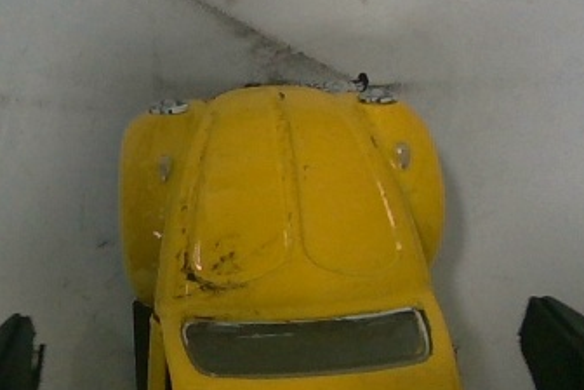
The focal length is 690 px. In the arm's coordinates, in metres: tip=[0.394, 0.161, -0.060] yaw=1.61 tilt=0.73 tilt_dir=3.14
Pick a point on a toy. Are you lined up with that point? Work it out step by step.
Toy: pixel (298, 349)
Going straight down, the gripper lands at: (247, 320)
Gap right in the image ≈ 0.004 m
Gap up in the image ≈ -0.002 m
Image right, in the arm's axes = (cos(yaw), sin(yaw)) = (cos(1.61), sin(1.61)) = (-0.039, 0.999)
Image up, in the arm's axes = (-sin(yaw), cos(yaw)) = (-0.999, -0.039)
Move = gap right · image right + gap up · image up = 0.004 · (-0.039, 0.999) + (-0.002) · (-0.999, -0.039) = (0.002, 0.004) m
Target = tip + move = (0.394, 0.161) + (0.002, 0.004) = (0.396, 0.165) m
Distance to move = √(0.002² + 0.004²) = 0.004 m
Lined up (within 0.02 m)? 0.004 < 0.02, so yes
